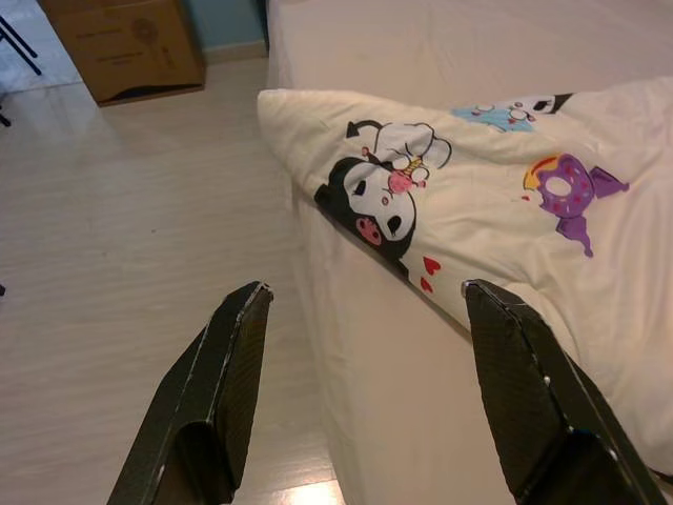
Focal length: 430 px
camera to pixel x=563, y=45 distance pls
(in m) 0.859
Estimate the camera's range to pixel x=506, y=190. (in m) 0.502
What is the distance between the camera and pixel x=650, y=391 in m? 0.387
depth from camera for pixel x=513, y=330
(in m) 0.086
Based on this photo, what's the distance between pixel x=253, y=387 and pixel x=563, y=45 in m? 0.996
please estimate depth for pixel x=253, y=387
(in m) 0.093
